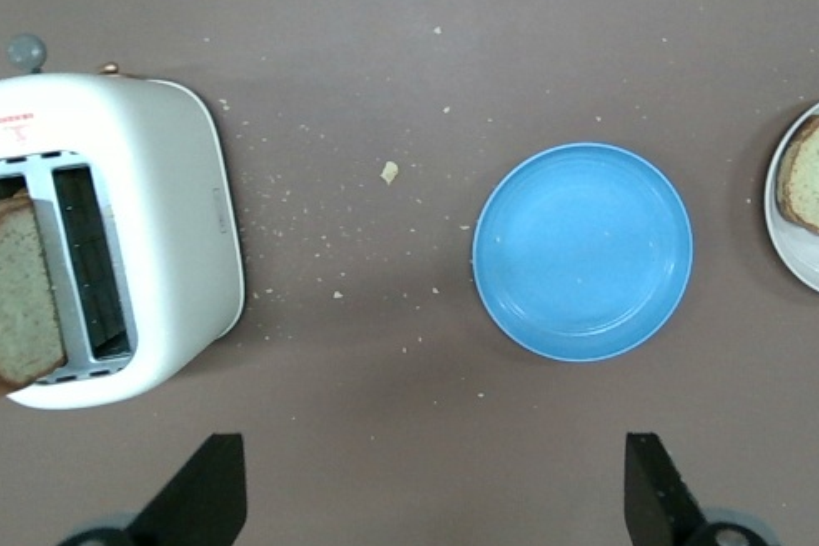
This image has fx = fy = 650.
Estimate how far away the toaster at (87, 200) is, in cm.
42.2
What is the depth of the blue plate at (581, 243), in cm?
59.3
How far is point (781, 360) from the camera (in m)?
0.626
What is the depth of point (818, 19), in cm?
59.2
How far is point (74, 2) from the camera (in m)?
0.552
